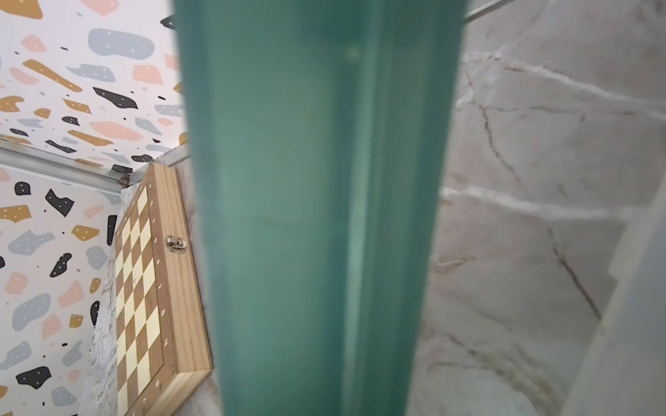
Depth reading at point x=598, y=243, in cm? Roughly is fine.
12 cm
please estimate depth for point x=38, y=334
(Unit: cm) Roughly is fine.
50 cm
distance from camera to point x=183, y=405, in cm? Roughly is fine.
27 cm
From the camera, how far is point x=508, y=43, in cm? Roughly is fine.
16 cm
Could you check which is nearer to the camera, point x=657, y=364 or point x=175, y=174?
Point x=657, y=364
